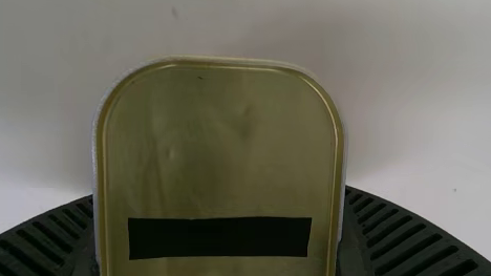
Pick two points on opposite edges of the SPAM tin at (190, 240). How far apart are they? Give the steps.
Physical span ≈ 5.5 cm
Endpoints: (95, 240), (339, 240)
Span in the image = 339 - 95 = 244 px
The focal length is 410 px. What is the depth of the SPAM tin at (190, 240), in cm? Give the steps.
Depth = focal length · physical span / span in the image = 410 · 5.5 / 244 = 9.2 cm
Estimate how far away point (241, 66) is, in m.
0.09
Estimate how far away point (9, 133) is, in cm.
14.3
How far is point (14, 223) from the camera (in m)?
0.15
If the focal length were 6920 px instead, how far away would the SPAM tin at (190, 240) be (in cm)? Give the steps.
Depth = focal length · physical span / span in the image = 6920 · 5.5 / 244 = 156.0 cm
